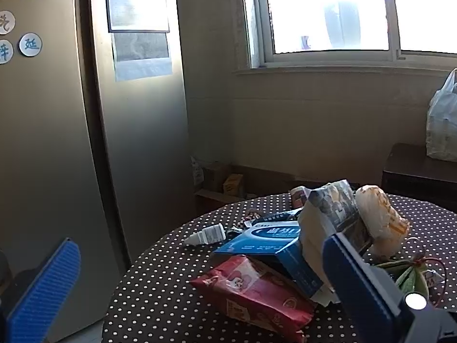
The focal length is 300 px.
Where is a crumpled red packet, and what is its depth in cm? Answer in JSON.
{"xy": [255, 298], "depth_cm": 24.1}
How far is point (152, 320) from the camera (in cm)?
28.0
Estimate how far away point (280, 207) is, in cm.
51.0
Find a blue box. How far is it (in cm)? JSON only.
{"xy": [269, 247], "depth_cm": 30.5}
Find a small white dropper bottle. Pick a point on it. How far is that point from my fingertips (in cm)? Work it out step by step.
Where the fingertips would meet: at (202, 238), depth ≈ 12.9 cm
Small white dropper bottle: at (207, 233), depth ≈ 41.3 cm
Ahead = object depth - fingertip depth = 41.3 - 12.9 = 28.4 cm
Right of the fingertips ≈ 1.0 cm
Down from the fingertips ≈ 7.3 cm
Total distance = √(ahead² + right² + down²) = √(28.4² + 1.0² + 7.3²) = 29.3 cm
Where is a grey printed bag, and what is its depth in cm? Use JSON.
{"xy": [330, 218], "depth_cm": 28.1}
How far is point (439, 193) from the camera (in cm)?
63.5
